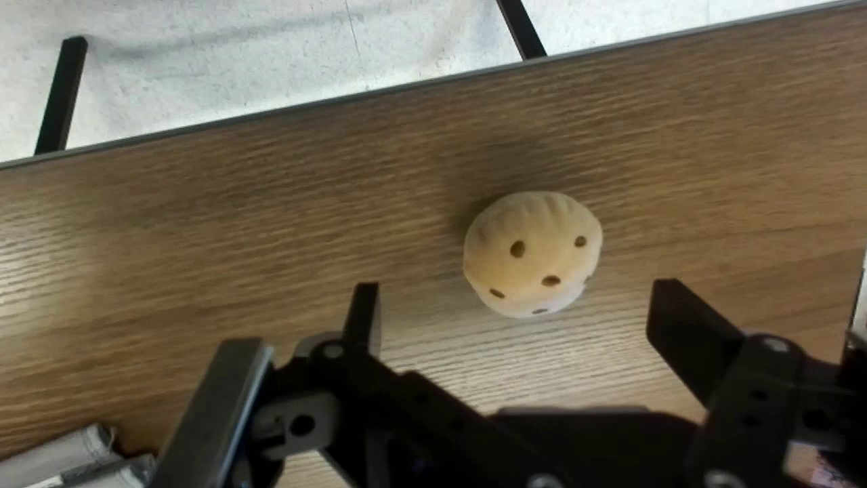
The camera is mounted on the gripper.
- What's the round pale-tan cookie's width? Tell me briefly.
- 4.9 cm or so.
- In this picture, how far from the camera is the round pale-tan cookie? Answer in a sentence.
- The camera is 17.0 cm from the round pale-tan cookie.
